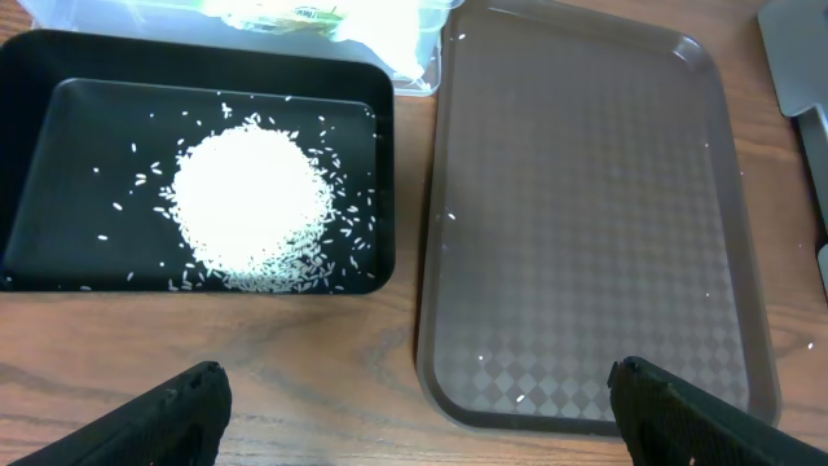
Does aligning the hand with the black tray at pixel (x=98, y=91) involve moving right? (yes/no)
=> No
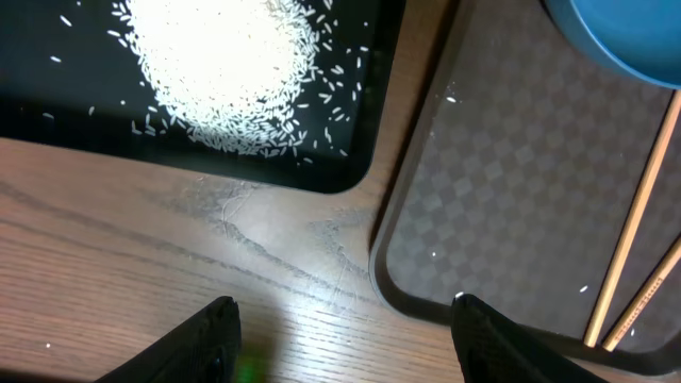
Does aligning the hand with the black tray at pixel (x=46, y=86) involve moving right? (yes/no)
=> No
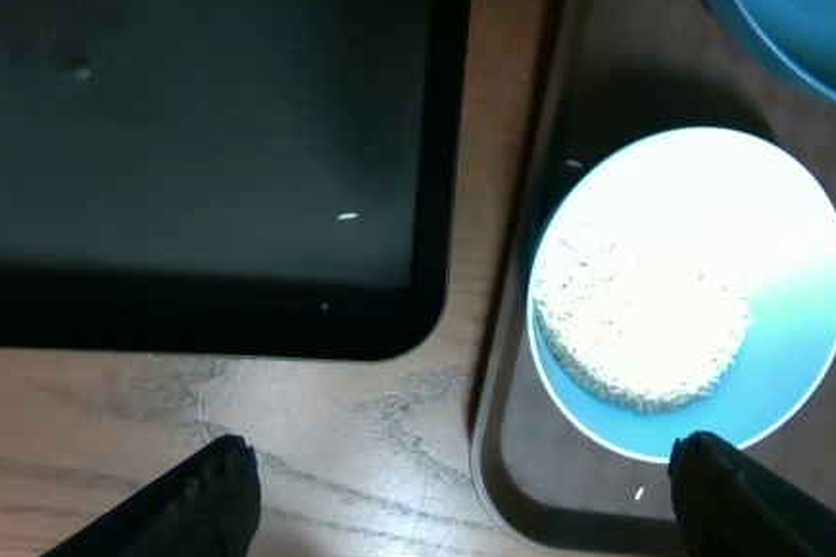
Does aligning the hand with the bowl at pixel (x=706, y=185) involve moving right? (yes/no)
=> Yes
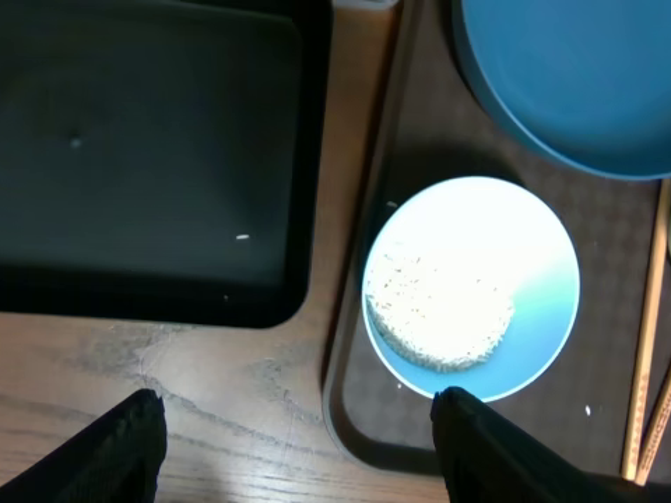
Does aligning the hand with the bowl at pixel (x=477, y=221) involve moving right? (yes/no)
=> Yes
